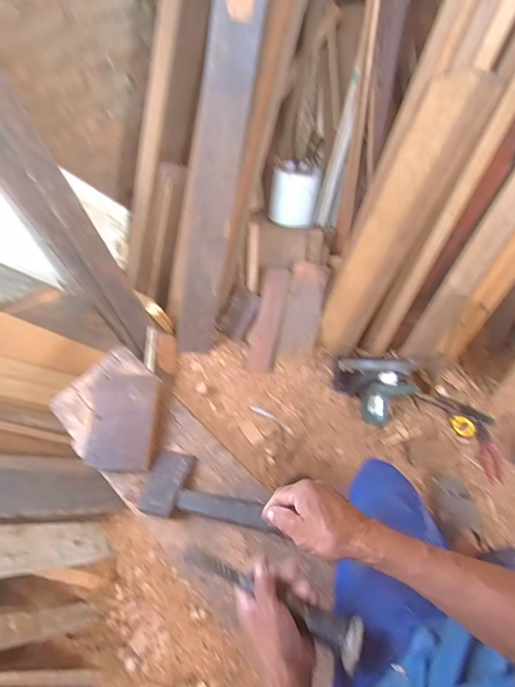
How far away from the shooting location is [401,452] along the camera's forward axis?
4.350ft

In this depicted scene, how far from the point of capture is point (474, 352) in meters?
1.53

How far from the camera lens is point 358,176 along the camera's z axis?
133.5 centimetres

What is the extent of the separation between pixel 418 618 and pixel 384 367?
868 millimetres

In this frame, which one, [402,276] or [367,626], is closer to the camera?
[367,626]

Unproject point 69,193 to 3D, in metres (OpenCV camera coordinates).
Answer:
(-0.533, -0.425, 1.160)

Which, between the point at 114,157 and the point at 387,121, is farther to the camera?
the point at 114,157

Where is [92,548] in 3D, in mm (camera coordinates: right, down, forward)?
(-422, 525, 1049)

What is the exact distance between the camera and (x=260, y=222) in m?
1.47

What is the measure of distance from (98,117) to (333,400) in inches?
48.07

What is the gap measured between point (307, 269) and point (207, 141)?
1.739 ft

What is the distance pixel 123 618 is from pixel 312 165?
1540 mm

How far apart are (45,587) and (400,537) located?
1.00 meters

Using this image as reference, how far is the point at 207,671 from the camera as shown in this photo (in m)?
0.94

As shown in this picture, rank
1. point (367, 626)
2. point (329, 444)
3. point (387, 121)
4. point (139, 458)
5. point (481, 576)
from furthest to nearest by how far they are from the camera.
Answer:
point (329, 444), point (387, 121), point (139, 458), point (367, 626), point (481, 576)

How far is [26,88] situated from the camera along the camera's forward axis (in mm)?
1140

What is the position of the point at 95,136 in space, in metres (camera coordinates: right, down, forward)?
(-0.540, -0.689, 1.368)

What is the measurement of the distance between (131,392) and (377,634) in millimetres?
536

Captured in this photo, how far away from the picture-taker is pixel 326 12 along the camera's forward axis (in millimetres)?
1245

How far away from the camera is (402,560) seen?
0.42 meters

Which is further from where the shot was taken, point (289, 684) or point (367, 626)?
point (367, 626)

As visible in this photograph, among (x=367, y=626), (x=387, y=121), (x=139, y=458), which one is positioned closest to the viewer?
(x=367, y=626)

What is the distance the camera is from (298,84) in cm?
136.8
